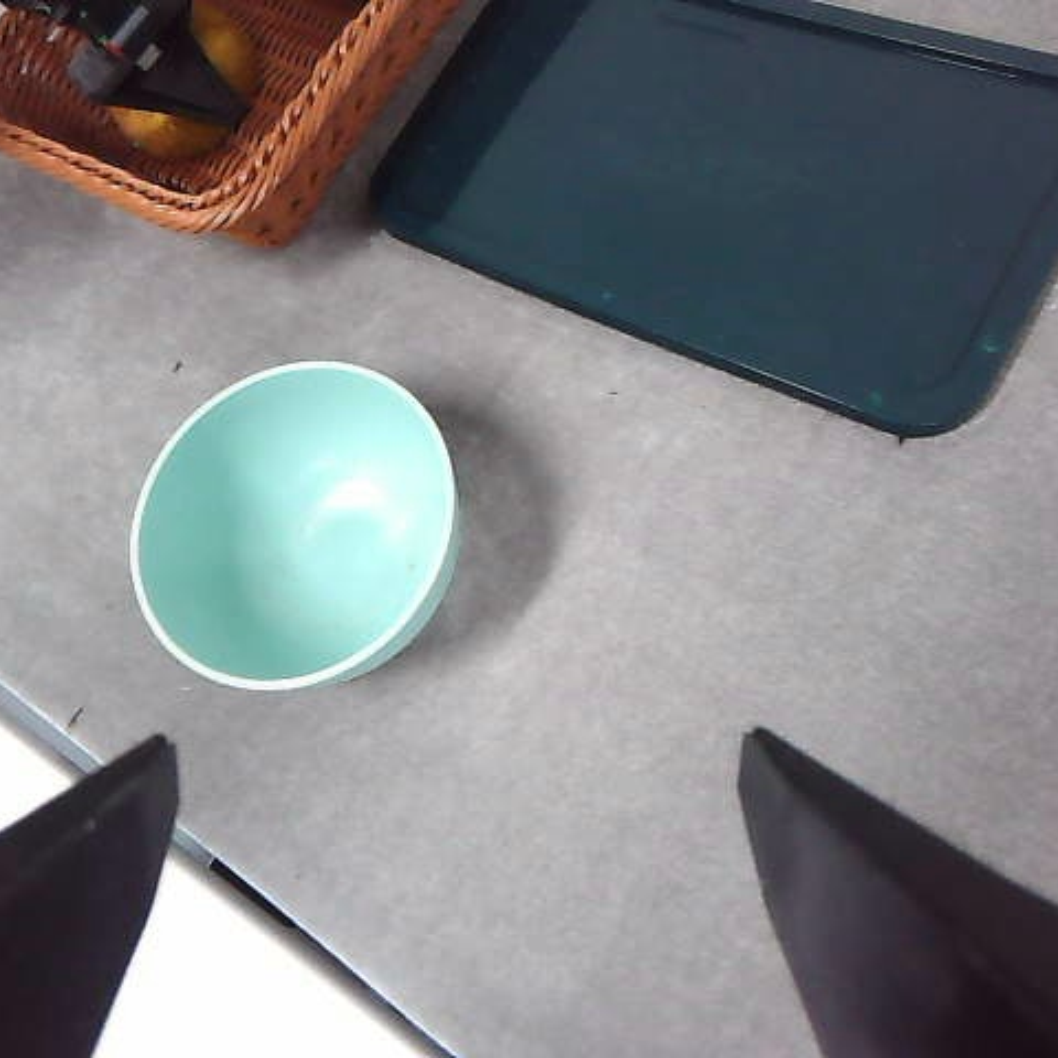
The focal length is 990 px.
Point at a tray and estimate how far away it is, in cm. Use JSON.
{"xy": [770, 190], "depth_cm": 39.1}
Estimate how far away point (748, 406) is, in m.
0.366
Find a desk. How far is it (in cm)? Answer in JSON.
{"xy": [662, 660], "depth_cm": 34.3}
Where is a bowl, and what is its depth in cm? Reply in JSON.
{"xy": [298, 523], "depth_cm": 39.3}
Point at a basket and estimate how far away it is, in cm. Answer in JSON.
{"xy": [314, 155], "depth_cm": 41.9}
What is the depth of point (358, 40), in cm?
39.6
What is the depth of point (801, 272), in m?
0.375
